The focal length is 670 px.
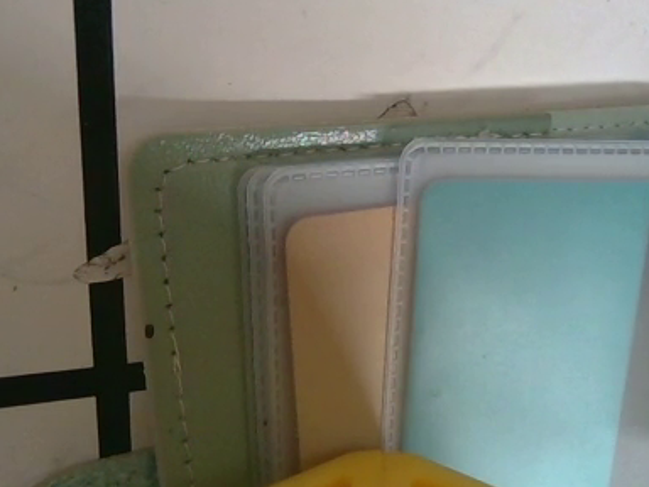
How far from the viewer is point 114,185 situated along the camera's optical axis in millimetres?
79

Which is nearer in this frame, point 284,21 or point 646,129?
point 284,21

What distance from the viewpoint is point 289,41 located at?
3.21 inches

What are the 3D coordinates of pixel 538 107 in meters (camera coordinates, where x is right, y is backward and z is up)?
(0.031, -0.095, 0.020)

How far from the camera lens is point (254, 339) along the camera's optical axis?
0.085 meters

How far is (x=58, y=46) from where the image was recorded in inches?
2.91

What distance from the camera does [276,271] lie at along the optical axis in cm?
8.3

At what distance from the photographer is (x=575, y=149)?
3.57 inches

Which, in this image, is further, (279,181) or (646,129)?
(646,129)

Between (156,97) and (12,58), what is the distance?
0.049ft

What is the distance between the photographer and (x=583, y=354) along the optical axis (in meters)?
0.101

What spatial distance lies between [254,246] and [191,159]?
0.013 m

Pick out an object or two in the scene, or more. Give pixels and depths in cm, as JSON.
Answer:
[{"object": "glossy teal card", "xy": [528, 339], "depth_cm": 9.7}]

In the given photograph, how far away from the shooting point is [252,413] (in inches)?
3.47

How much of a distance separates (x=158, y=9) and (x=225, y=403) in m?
0.048

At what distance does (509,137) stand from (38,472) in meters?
0.076

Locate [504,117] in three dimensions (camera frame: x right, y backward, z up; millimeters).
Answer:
(26, -93, 18)
